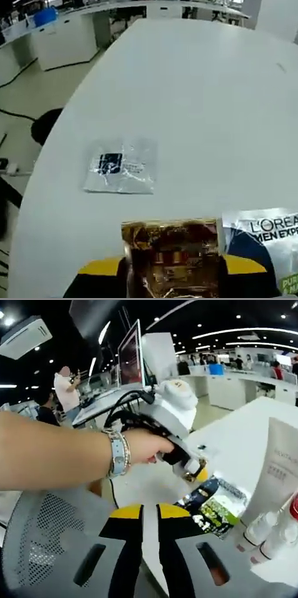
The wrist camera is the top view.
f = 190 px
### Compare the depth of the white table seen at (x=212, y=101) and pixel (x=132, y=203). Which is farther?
the white table seen at (x=212, y=101)

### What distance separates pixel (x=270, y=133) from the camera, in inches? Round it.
8 inches

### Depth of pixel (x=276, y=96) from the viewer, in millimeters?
253 millimeters

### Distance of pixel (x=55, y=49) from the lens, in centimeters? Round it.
201 centimeters

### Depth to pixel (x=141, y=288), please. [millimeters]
100 millimeters

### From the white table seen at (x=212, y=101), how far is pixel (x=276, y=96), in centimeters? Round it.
14 centimeters

